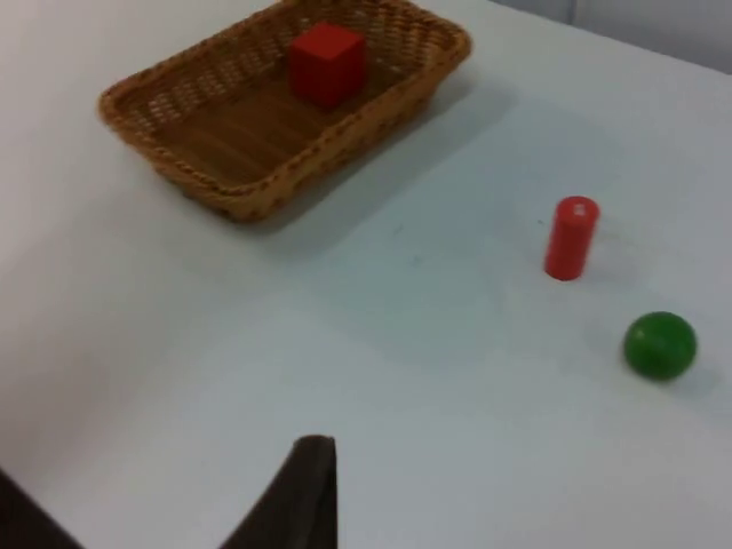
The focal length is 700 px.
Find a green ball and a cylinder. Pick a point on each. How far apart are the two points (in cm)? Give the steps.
Green ball: at (659, 344), depth ≈ 42.7 cm
Cylinder: at (570, 238), depth ≈ 47.4 cm
Offset across the image ≈ 7.9 cm
Depth offset = 47.4 - 42.7 = 4.7 cm
Straight-line distance = sqrt(offset across the image^2 + depth offset^2) = sqrt(7.9^2 + 4.7^2) = 9.2 cm
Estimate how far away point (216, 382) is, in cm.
45.6
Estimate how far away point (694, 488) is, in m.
0.397
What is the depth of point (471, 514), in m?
0.391
